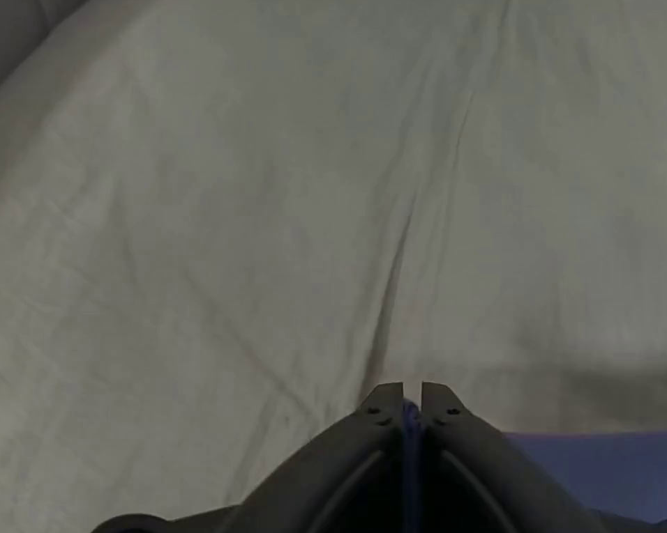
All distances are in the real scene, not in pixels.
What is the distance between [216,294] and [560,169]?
23.9 centimetres

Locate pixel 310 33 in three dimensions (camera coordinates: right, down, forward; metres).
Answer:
(-0.029, -0.215, 0.328)

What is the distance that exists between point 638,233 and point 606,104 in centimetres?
13.6

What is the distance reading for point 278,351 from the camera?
205mm

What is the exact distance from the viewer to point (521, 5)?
33.9 cm

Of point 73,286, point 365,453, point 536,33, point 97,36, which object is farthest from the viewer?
point 97,36

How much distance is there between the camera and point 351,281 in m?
0.218

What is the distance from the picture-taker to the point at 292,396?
195mm

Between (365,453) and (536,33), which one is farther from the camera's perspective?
(536,33)

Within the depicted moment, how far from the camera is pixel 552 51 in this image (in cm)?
29.8

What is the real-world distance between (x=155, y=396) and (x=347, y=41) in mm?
313

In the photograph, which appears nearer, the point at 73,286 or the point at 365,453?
the point at 365,453

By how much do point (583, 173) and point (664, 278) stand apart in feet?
0.311

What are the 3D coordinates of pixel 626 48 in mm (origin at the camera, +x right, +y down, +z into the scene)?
(313, -236, 303)

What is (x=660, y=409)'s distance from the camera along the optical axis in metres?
0.163

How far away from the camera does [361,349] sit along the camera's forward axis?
20.2cm

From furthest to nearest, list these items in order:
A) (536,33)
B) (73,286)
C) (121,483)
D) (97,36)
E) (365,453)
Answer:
1. (97,36)
2. (536,33)
3. (73,286)
4. (121,483)
5. (365,453)

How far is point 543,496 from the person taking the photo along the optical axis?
0.057 metres

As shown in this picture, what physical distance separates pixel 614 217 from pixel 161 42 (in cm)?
44.2

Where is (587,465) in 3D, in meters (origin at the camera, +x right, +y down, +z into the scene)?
(0.097, 0.085, 0.126)

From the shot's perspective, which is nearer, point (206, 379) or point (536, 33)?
point (206, 379)

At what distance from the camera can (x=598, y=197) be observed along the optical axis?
225 millimetres

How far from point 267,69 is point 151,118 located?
0.105 metres
